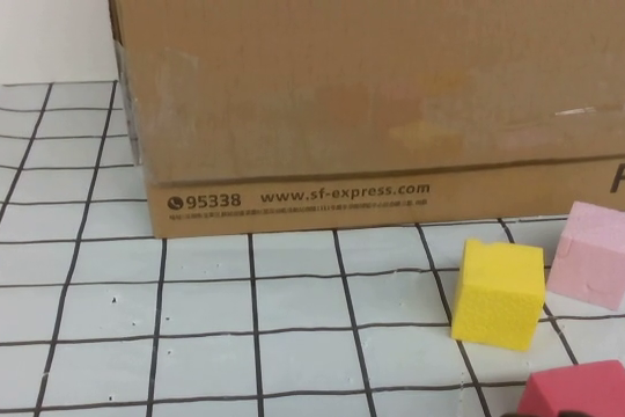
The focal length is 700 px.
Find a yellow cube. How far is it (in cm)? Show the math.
Pixel: (499, 301)
Opposite edges: (491, 344), (509, 244)
Size in the image = √((509 − 491)² + (344 − 244)²) = 102 px
Actual size ≈ 5.0 cm
Depth = focal length × actual size ÷ size in the image = 700 × 5.0 ÷ 102 = 34.3 cm
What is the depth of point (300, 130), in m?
0.368
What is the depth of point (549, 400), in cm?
27.3
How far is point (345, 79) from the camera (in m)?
0.350
